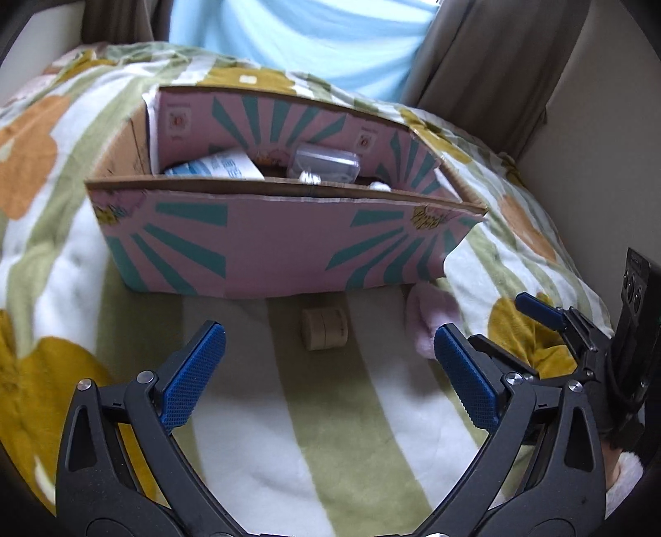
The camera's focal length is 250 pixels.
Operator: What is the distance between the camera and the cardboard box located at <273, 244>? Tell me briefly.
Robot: Its depth is about 15.5 centimeters.
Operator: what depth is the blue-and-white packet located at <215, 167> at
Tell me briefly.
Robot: Estimated at 21.3 centimeters.
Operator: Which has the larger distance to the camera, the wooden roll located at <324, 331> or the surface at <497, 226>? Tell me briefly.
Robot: The surface at <497, 226>, by depth.
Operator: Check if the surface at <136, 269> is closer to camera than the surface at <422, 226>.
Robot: yes
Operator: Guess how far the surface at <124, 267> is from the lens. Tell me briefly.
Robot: Roughly 13.0 centimeters from the viewpoint.
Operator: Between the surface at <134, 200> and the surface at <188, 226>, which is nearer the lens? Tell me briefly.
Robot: The surface at <134, 200> sits closer.
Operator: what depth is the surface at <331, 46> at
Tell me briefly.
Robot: Roughly 79.5 centimeters from the viewpoint.
